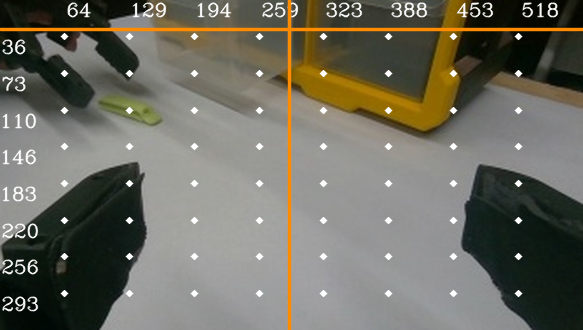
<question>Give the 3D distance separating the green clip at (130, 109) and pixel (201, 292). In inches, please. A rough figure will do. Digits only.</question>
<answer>8</answer>
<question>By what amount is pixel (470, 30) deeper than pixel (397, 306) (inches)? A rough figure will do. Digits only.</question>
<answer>4</answer>
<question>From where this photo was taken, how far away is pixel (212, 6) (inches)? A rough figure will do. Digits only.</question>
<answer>11</answer>
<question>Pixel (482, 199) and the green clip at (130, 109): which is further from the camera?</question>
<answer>green clip at (130, 109)</answer>
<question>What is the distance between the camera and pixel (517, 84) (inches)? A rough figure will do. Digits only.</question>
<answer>16</answer>
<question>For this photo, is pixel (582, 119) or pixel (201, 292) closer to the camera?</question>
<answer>pixel (201, 292)</answer>
